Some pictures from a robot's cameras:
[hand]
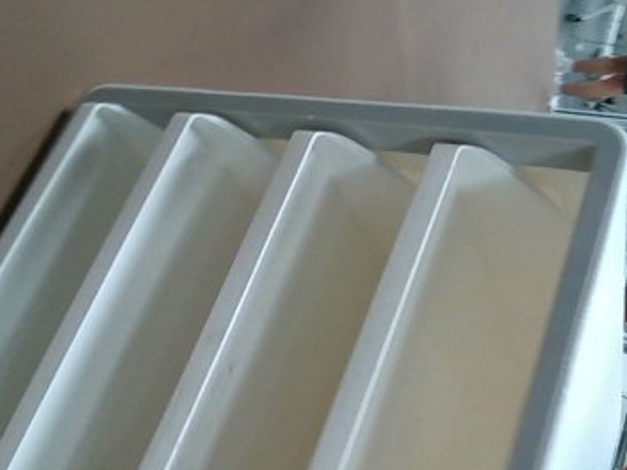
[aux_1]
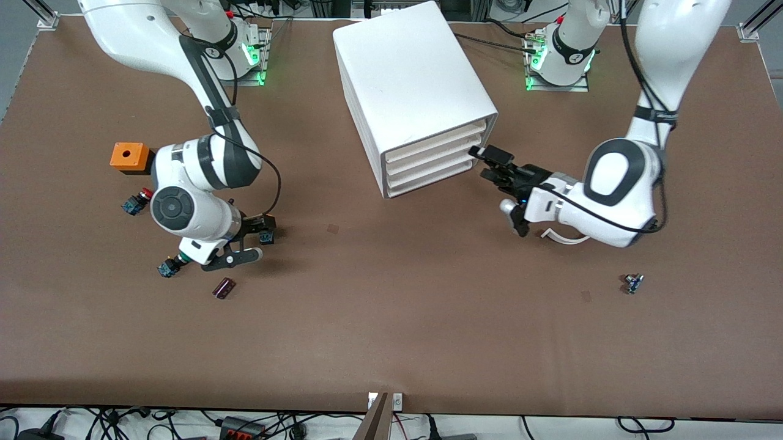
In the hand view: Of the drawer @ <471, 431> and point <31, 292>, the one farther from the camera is point <31, 292>.
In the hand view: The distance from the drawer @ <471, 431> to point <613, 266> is 3.3 inches.
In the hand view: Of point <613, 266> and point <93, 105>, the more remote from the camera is point <93, 105>.
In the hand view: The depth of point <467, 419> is 9.8 inches.
